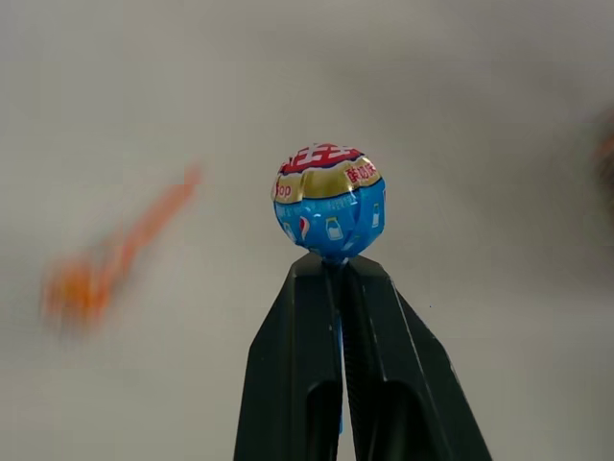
### Could you check which is nearer to the camera, the spot at x=437, y=346 or the spot at x=137, y=210?
spot at x=437, y=346

### In this picture, how far from the camera is the blue lollipop @ x=328, y=201 in inches? Leave out the unit.
3.2

### Which is farther out, the spot at x=44, y=304 or the spot at x=318, y=303?
spot at x=44, y=304

### Estimate how far from the lens the spot at x=430, y=370 is. Answer in inches. Leave out the unit.
2.5

### Is it the spot at x=174, y=180 or the spot at x=337, y=215 that's closer to the camera?
spot at x=337, y=215

